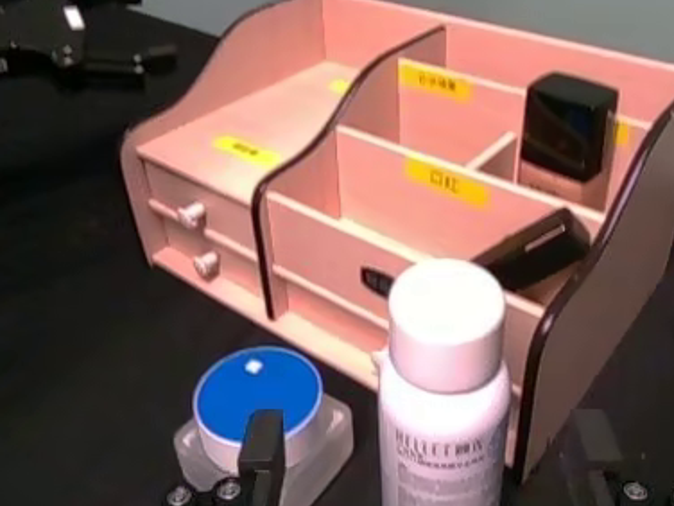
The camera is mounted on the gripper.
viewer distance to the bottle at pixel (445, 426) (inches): 8
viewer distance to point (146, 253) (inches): 18
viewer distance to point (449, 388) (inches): 8
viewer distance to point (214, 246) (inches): 17
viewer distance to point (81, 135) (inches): 25
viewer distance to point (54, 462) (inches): 14
